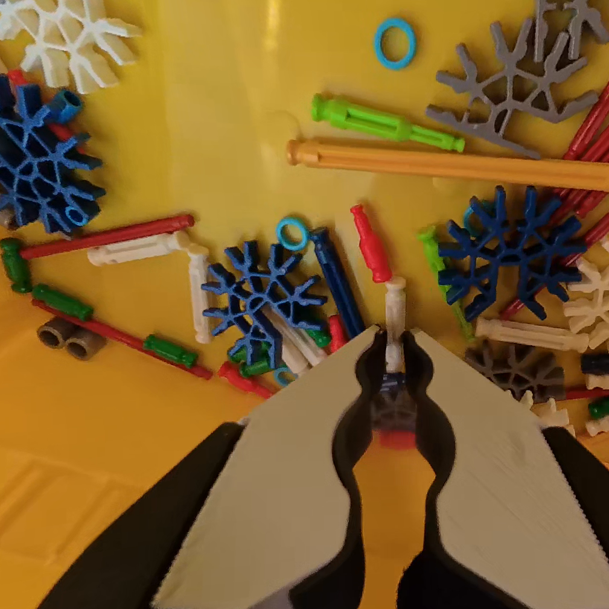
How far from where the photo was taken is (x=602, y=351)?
133mm

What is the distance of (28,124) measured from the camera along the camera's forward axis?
0.146 m

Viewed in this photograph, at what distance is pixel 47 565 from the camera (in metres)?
0.130

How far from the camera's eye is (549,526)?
0.065 m

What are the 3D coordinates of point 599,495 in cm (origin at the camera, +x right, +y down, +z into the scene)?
(4.9, 3.2, 6.9)

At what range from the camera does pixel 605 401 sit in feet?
0.448

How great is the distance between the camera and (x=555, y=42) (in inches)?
4.03

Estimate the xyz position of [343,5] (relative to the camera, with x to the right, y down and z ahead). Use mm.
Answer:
(10, -64, 119)

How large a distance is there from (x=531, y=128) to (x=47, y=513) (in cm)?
16.1

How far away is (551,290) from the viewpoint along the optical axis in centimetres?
12.2

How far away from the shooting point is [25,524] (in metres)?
0.139

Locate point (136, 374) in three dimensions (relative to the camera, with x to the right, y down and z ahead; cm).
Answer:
(-5.8, 2.8, 18.8)

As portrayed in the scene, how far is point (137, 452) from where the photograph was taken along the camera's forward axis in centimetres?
16.0
